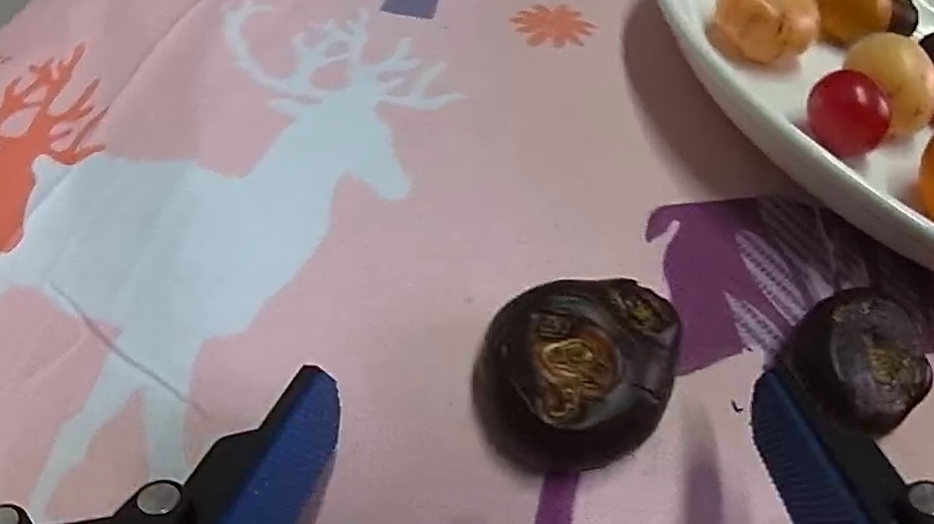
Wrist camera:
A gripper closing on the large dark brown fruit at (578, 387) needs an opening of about 42 mm.
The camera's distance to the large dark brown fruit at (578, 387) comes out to 119 mm.
